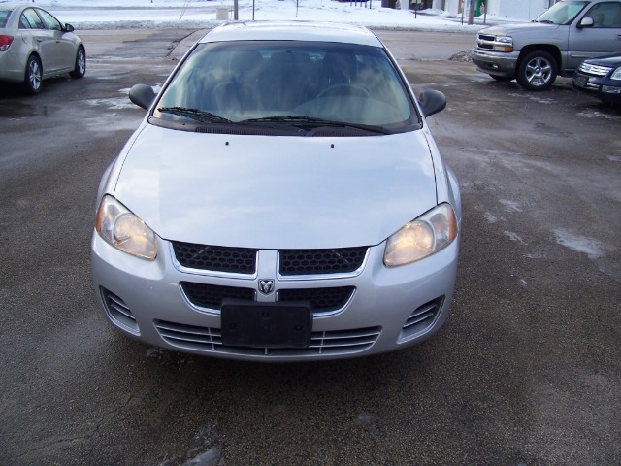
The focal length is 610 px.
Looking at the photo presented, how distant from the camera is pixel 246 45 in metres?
4.39

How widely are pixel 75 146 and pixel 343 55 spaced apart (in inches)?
187

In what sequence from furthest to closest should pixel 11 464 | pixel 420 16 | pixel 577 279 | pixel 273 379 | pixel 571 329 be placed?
1. pixel 420 16
2. pixel 577 279
3. pixel 571 329
4. pixel 273 379
5. pixel 11 464

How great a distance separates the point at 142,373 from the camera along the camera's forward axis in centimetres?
314

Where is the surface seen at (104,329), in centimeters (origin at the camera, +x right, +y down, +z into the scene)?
(-120, 56, 356)

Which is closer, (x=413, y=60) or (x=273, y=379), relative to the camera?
(x=273, y=379)

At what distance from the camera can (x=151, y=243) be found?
285cm

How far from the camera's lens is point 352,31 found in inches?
190

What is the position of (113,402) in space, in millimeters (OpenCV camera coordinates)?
(-942, 807, 2914)

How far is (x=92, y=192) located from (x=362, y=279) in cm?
407

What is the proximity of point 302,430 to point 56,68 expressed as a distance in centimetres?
1134

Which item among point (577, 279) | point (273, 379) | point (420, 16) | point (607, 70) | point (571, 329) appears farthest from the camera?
point (420, 16)

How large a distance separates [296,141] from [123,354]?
153cm

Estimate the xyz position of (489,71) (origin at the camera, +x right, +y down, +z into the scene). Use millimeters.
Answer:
(3939, -3554, 13445)

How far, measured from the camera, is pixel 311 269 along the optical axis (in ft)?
8.89

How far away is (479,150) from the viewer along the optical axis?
8047mm

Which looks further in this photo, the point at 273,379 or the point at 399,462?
the point at 273,379

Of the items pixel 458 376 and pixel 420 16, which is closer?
pixel 458 376

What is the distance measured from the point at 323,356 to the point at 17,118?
27.1 feet

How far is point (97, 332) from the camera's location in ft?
11.6

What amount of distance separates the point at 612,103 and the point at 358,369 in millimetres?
9813

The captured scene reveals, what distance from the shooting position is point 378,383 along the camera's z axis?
312cm

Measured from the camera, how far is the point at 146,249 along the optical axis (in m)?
2.85
